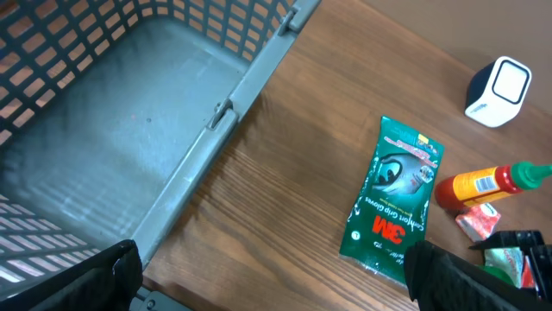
Question: From this vantage point, how far off is the green pouch, in centimetres?
Answer: roughly 47.3 centimetres

Question: Not the length, the width: how wide is the green pouch, in centimetres?
Answer: roughly 12.5 centimetres

Question: distance camera the sauce bottle
In centimetres, please.
Answer: roughly 45.1 centimetres

Question: I'm wondering how far the sauce bottle @ (478, 187) is from the green pouch @ (388, 217). In centimetres, please.
Answer: roughly 15.0 centimetres

